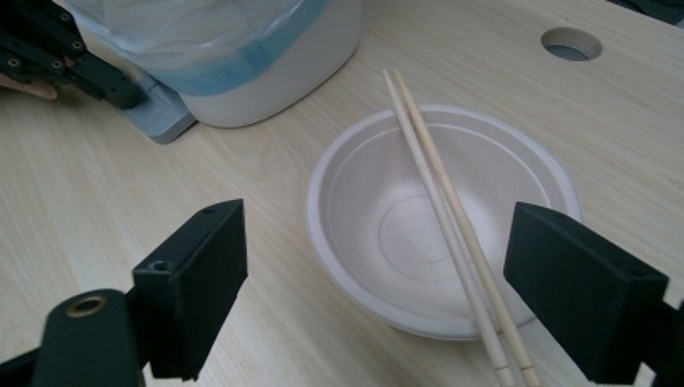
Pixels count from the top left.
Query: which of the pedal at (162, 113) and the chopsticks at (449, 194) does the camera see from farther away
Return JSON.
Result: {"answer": "pedal"}
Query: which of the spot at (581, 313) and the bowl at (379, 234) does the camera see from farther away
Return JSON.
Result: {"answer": "bowl at (379, 234)"}
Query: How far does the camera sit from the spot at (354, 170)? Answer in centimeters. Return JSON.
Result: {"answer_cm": 20.4}
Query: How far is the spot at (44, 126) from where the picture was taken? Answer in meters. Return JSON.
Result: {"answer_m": 0.285}
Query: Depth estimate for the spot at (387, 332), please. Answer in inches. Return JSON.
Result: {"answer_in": 7.2}
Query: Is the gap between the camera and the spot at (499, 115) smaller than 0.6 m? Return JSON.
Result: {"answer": true}
